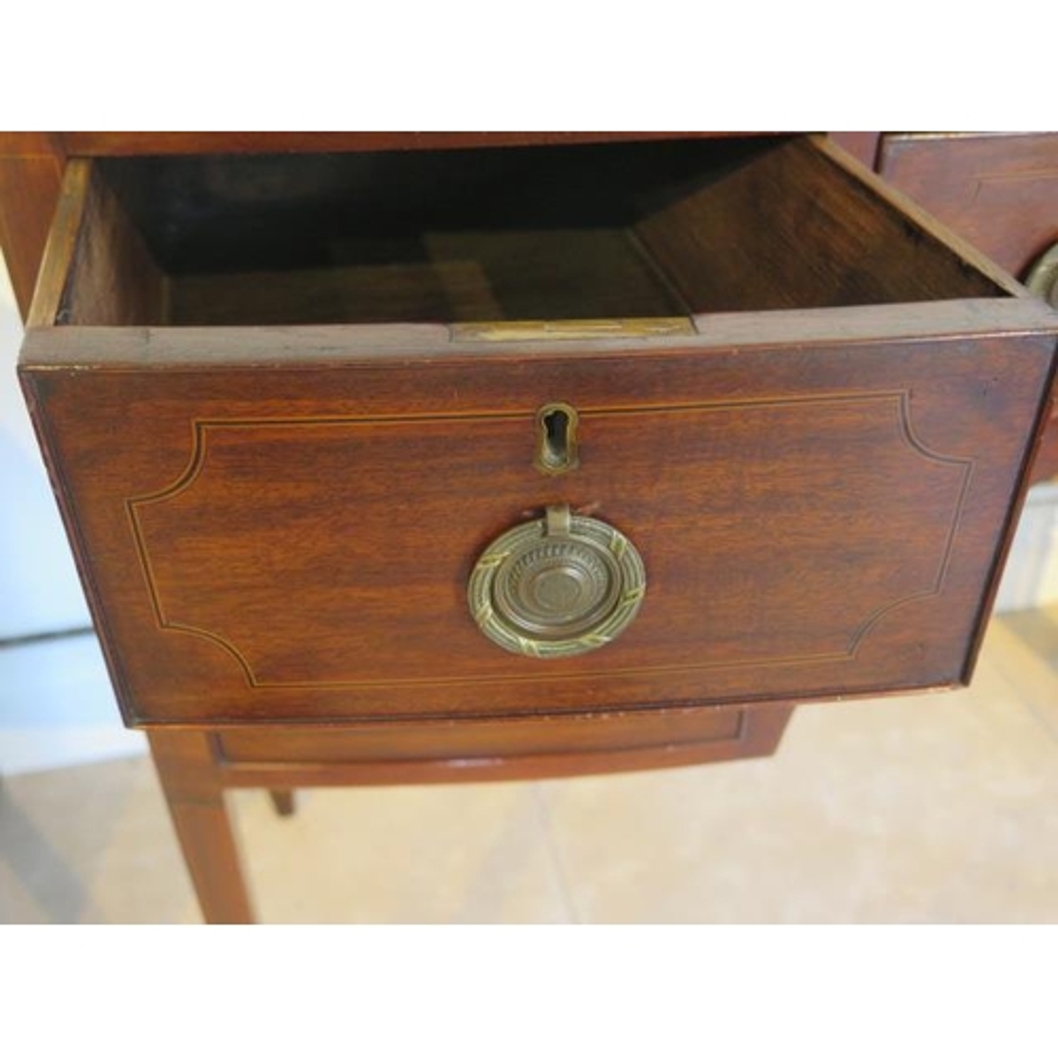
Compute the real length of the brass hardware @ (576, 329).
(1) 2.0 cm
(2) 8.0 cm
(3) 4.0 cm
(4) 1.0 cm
(2) 8.0 cm
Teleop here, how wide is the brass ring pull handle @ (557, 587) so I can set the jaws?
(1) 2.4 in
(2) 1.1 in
(1) 2.4 in
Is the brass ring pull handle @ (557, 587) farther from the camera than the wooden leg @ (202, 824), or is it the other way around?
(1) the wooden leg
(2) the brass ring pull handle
(1) the wooden leg
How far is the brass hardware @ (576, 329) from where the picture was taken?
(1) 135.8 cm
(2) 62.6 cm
(2) 62.6 cm
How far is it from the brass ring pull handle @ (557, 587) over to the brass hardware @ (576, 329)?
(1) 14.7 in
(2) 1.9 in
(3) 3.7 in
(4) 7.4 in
(3) 3.7 in
